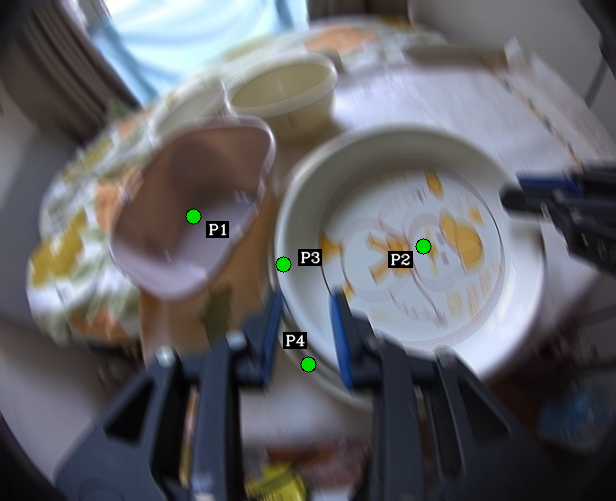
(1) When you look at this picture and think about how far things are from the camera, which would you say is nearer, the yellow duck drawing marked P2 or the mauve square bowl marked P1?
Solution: The yellow duck drawing.
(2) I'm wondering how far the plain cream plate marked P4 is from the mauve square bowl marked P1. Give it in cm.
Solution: 19.3 centimetres.
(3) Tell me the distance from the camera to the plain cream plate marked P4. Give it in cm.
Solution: 11.3 centimetres.
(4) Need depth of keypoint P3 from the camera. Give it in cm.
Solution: 13.1 centimetres.
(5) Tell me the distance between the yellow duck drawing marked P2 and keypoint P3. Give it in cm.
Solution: 9.8 centimetres.
